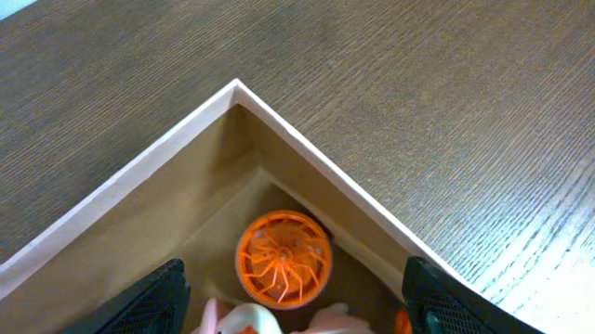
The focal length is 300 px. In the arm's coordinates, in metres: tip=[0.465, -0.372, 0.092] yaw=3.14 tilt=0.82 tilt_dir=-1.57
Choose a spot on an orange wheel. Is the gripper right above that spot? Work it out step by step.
Orange wheel: at (284, 256)
Going straight down, the gripper lands at: (297, 277)
Gap right in the image ~ -0.007 m
Gap up in the image ~ 0.010 m
Image right, in the arm's axes = (cos(yaw), sin(yaw)) = (cos(3.14), sin(3.14)) = (-1.000, 0.002)
Image up, in the arm's axes = (-sin(yaw), cos(yaw)) = (-0.002, -1.000)
Move = gap right * image right + gap up * image up = -0.007 * (-1.000, 0.002) + 0.010 * (-0.002, -1.000) = (0.007, -0.010) m
Target = tip + move = (0.465, -0.372) + (0.007, -0.010) = (0.472, -0.382) m
Distance to move = sqrt(0.007**2 + (-0.010)**2) = 0.012 m
Lined up (within 0.02 m)? 0.012 < 0.02, so yes
